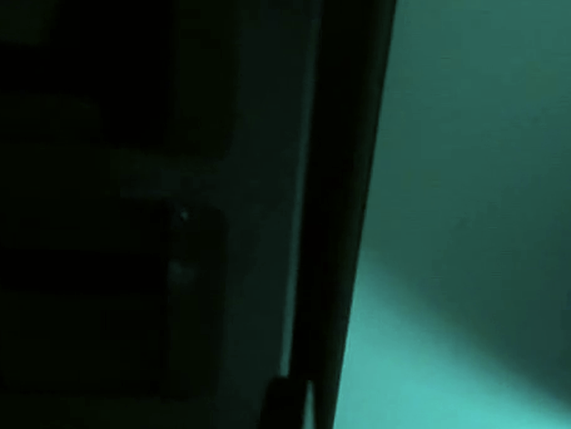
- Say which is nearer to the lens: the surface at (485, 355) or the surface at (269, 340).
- the surface at (269, 340)
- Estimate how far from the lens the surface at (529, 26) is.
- 8.2 inches
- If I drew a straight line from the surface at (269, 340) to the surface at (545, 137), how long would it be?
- 3.2 inches
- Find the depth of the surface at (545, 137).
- 8.6 inches
